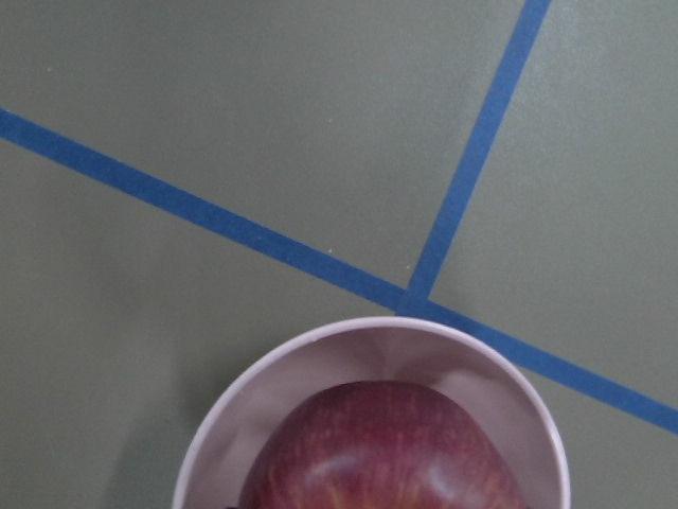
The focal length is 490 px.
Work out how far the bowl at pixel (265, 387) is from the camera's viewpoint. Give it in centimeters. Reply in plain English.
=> The distance between the lens and the bowl at pixel (265, 387) is 17.2 cm.
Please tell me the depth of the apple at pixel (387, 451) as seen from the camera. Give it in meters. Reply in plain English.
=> The apple at pixel (387, 451) lies at roughly 0.135 m from the camera.
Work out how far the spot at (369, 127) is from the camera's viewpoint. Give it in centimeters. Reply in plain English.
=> The range from the camera to the spot at (369, 127) is 19.7 cm.
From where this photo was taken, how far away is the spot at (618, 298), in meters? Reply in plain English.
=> The estimated depth of the spot at (618, 298) from the camera is 0.213 m.
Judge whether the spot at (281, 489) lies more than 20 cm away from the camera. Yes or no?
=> No
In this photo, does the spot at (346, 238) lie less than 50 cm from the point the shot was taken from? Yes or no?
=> Yes
